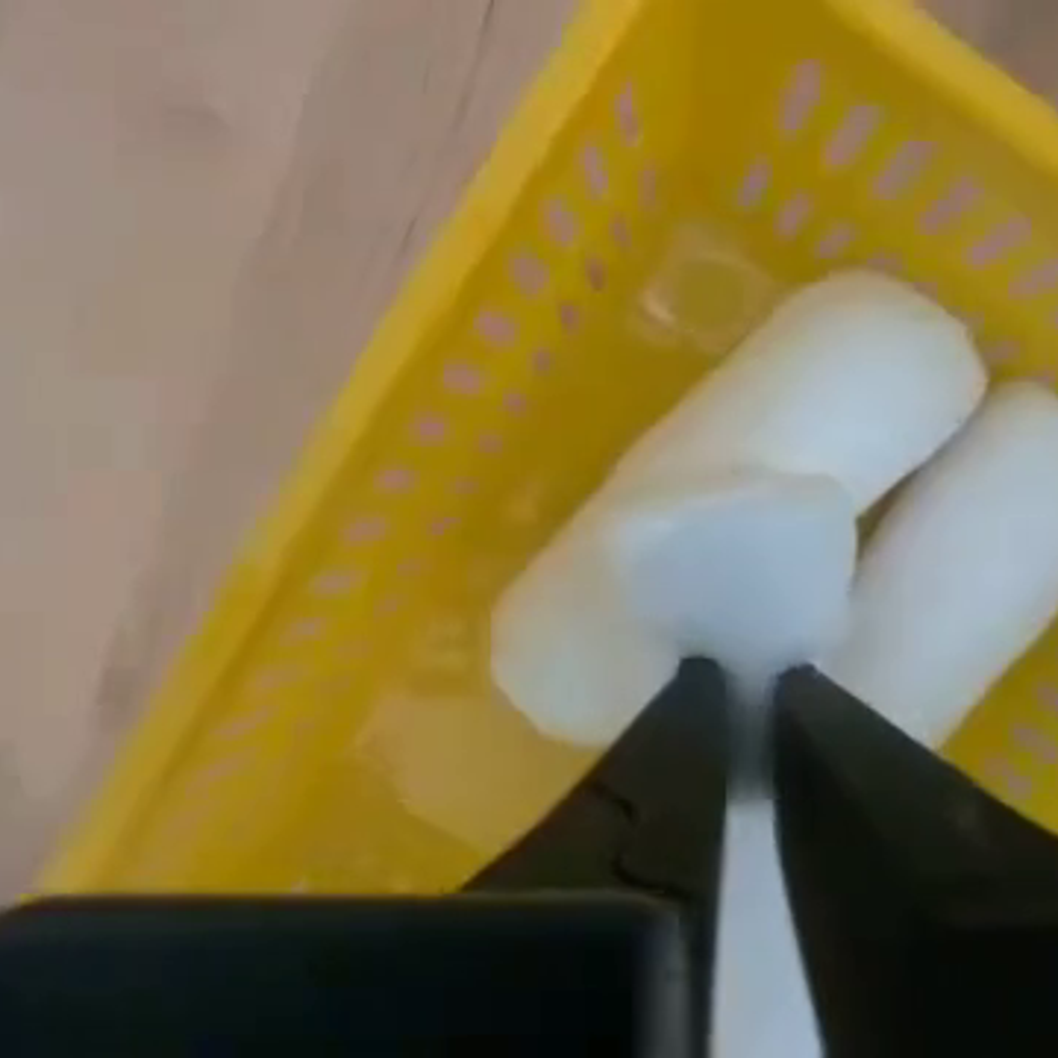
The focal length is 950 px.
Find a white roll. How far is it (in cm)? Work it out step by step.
Pixel: (1009, 518)
Edge pixels: (903, 495), (1052, 619)
Size in the image = sqrt((1052 - 903)**2 + (619 - 495)**2) = 194 px
True size ~ 2.7 cm
Distance from the camera = focal length * true size / size in the image = 950 * 2.7 / 194 = 13.2 cm
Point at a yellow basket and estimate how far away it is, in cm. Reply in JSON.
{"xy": [753, 145], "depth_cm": 12.5}
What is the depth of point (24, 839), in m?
0.160
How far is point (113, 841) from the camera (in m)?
0.103
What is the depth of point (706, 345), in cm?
14.8
